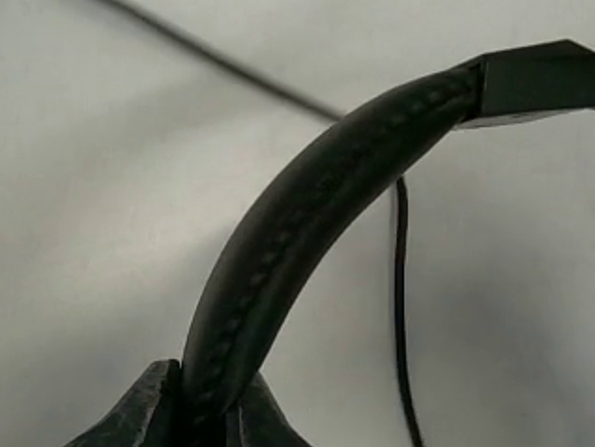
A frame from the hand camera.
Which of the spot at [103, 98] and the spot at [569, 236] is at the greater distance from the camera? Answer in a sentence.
That's the spot at [569, 236].
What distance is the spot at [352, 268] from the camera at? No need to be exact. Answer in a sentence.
It's roughly 25 cm from the lens.
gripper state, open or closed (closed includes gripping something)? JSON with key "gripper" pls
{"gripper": "closed"}
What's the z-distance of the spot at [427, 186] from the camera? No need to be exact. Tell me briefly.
Looks like 26 cm.
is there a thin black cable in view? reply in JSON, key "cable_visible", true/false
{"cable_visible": true}
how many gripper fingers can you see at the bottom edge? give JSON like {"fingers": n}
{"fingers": 2}
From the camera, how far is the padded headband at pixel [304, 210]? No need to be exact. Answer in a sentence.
The camera is 12 cm from the padded headband at pixel [304, 210].
